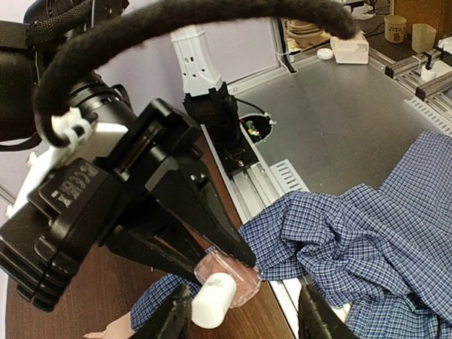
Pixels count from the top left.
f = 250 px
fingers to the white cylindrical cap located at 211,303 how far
15 millimetres.
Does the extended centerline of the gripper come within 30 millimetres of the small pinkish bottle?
Yes.
